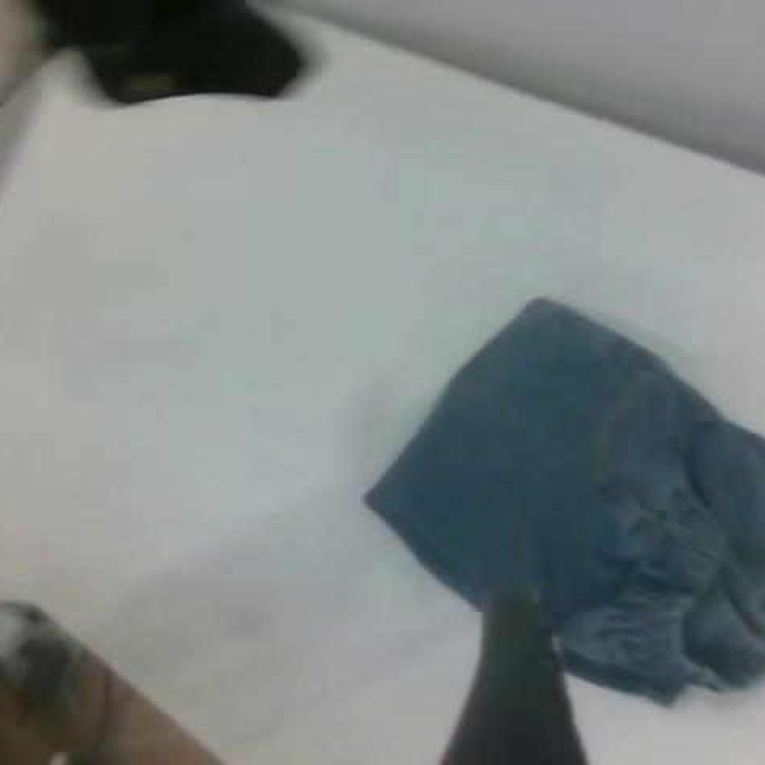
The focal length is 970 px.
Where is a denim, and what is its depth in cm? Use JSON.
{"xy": [569, 474], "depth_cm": 60.6}
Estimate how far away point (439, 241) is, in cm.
82.3
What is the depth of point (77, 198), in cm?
95.7
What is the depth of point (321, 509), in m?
0.722
